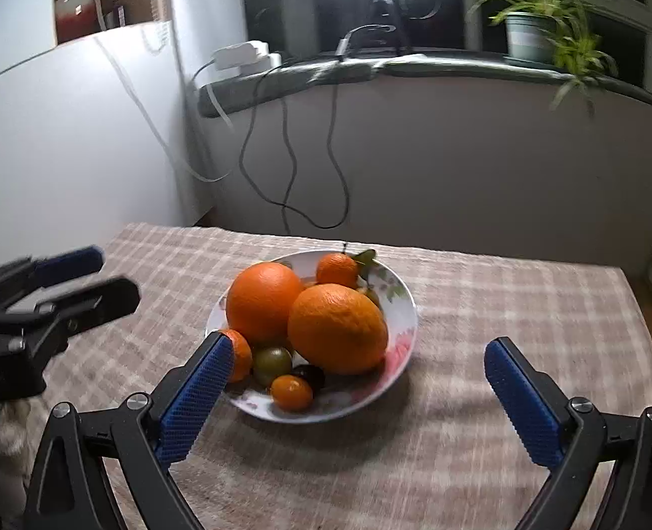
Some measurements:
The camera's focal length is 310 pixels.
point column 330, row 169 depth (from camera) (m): 0.619
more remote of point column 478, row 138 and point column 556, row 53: point column 478, row 138
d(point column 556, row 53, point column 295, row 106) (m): 0.486
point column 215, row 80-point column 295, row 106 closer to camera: point column 295, row 106
